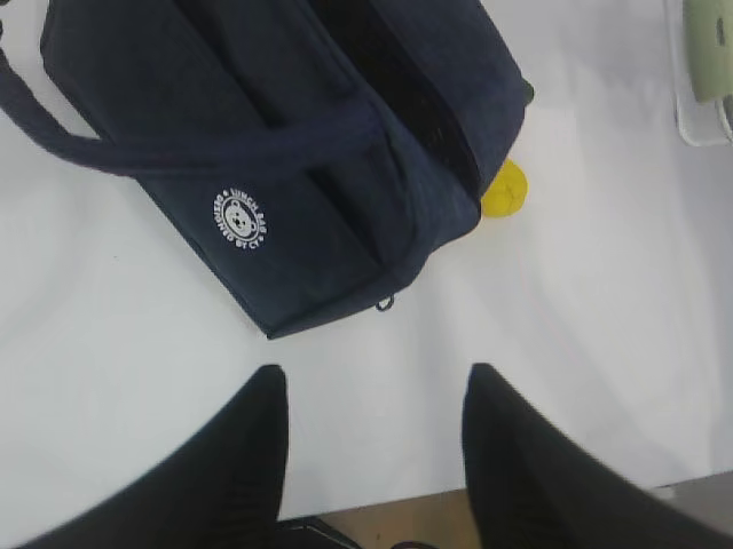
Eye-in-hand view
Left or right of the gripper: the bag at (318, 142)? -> Should be left.
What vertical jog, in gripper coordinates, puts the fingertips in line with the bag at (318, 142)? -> Move the gripper 1.3 in up.
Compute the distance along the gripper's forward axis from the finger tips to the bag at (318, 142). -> Roughly 5.9 in ahead of the tips.
